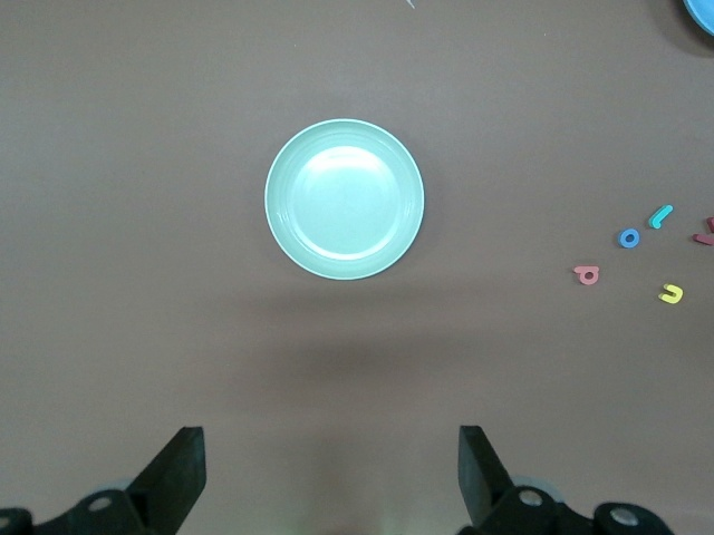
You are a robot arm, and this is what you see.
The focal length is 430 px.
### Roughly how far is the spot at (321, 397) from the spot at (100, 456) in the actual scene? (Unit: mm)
342 mm.

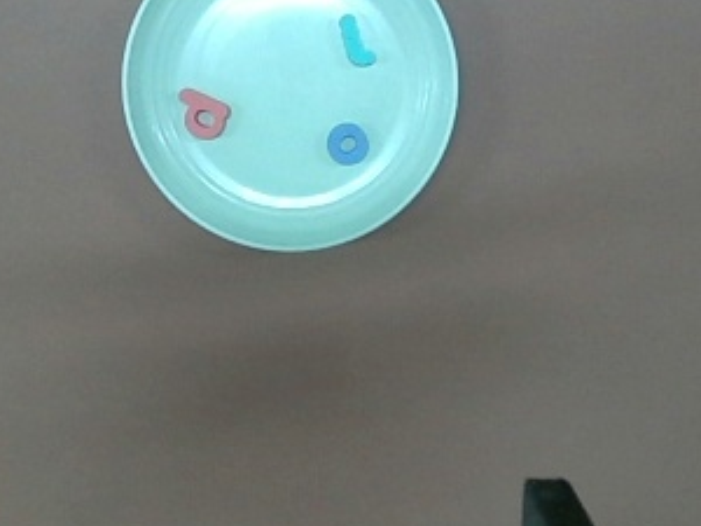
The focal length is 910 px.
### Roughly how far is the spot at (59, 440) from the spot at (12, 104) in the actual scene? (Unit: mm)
220 mm.

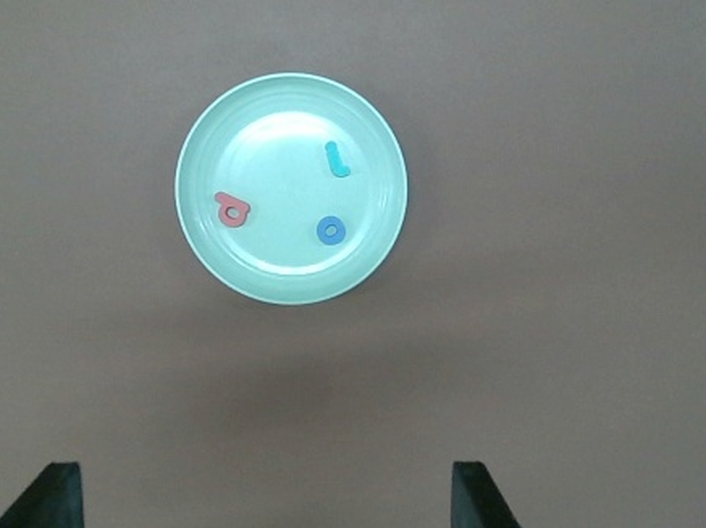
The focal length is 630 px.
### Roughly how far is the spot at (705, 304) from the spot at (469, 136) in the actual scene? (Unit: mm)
271 mm.

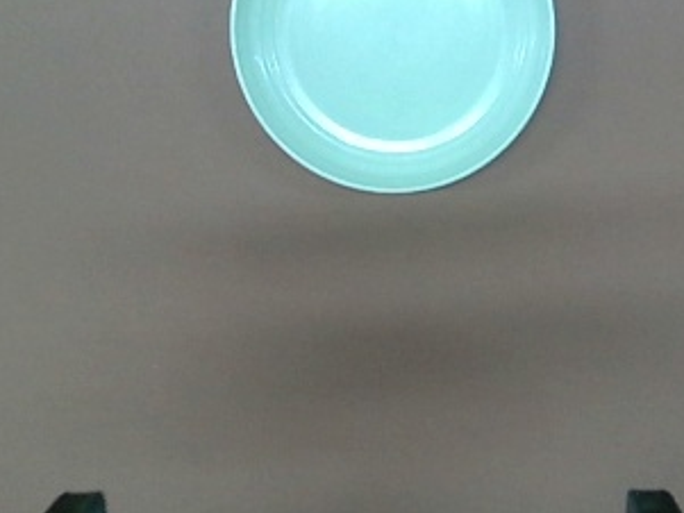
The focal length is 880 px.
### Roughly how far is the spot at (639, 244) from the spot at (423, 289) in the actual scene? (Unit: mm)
146 mm.

